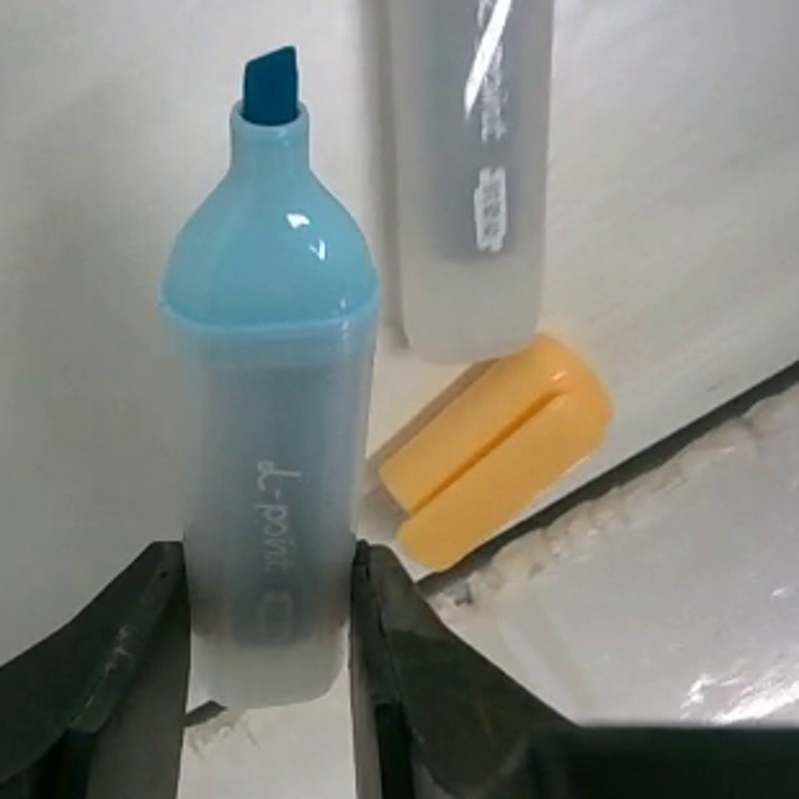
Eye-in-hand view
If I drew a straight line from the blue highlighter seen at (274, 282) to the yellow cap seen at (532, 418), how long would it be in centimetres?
About 8.6 cm

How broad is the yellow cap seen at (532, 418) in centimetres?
About 2.3 cm

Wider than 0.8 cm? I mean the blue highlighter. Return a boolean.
True

